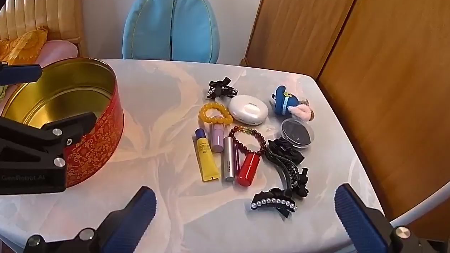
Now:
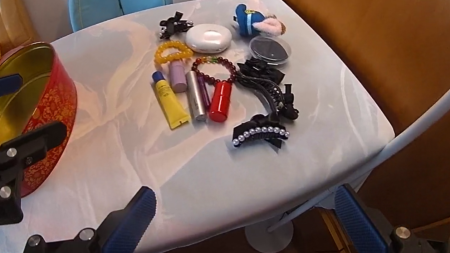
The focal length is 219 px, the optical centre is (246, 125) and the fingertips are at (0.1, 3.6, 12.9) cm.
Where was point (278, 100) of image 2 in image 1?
[294, 179]
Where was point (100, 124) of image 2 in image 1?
[142, 157]
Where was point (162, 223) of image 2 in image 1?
[179, 252]
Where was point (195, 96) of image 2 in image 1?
[229, 160]
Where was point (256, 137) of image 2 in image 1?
[270, 205]
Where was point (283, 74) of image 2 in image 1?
[303, 157]
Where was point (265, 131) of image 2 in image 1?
[278, 202]
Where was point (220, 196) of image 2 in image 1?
[231, 244]
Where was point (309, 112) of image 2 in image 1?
[317, 193]
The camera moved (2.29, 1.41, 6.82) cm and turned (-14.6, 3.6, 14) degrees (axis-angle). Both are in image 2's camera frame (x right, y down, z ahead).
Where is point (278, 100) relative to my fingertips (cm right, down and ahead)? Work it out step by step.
In image 1: (294, 179)
Lens distortion: too large to triangulate
Depth by eye ≈ 30.5 cm
Right of the camera = (x - centre x) · depth / focal length = (278 - 246) · 30.5 / 219 = 4.5 cm
Down from the camera = (y - centre y) · depth / focal length = (100 - 125) · 30.5 / 219 = -3.5 cm
From the fingertips = (right, down, depth) - fingertips = (4.5, -3.5, 30.5) - (0.1, 3.6, 12.9) = (4.4, -7.1, 17.6) cm
If I closed now, would that point be between the fingertips? no
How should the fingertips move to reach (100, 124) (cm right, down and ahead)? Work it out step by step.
In image 1: (142, 157)
Lens distortion: too large to triangulate
Depth by eye ≈ 26.8 cm
Right of the camera ≈ -21.3 cm
Down from the camera ≈ -0.1 cm
From the fingertips = (right, down, depth) - fingertips = (-21.3, -0.1, 26.8) - (0.1, 3.6, 12.9) = (-21.4, -3.7, 13.9) cm
If I closed now, would that point be between the fingertips? no
